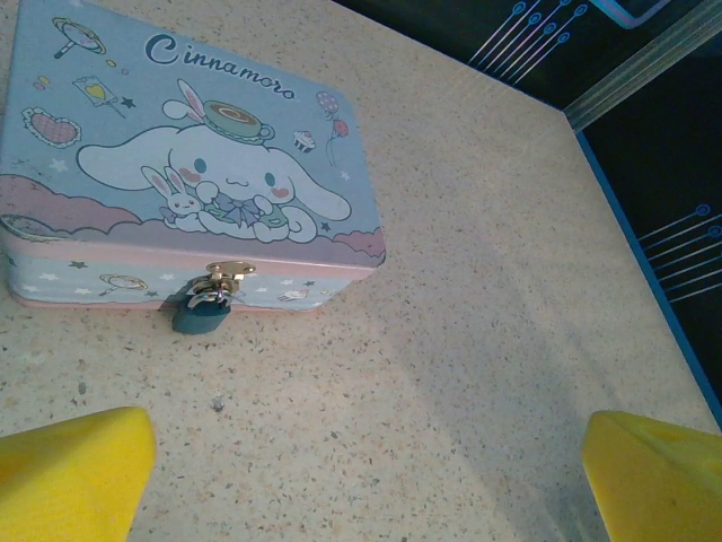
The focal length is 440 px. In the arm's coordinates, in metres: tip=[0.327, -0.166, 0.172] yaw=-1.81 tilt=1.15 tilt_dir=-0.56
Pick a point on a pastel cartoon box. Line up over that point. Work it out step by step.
Pastel cartoon box: pixel (164, 155)
Where the gripper would land: (174, 494)
Error right in the picture: about -0.053 m
Error up in the picture: about 0.126 m
Picture right, in the arm's axes = (cos(yaw), sin(yaw)) = (cos(-1.81), sin(-1.81)) = (-0.237, -0.972)
Picture up, in the arm's axes = (-sin(yaw), cos(yaw)) = (0.972, -0.237)
Move = error right * picture right + error up * picture up = -0.053 * (-0.237, -0.972) + 0.126 * (0.972, -0.237) = (0.135, 0.022) m
Goal = tip + move = (0.327, -0.166) + (0.135, 0.022) = (0.462, -0.144) m
Distance to move = sqrt(0.135^2 + 0.022^2) = 0.137 m
Lined up to begin with (within 0.02 m)? 0.137 >= 0.02, so no
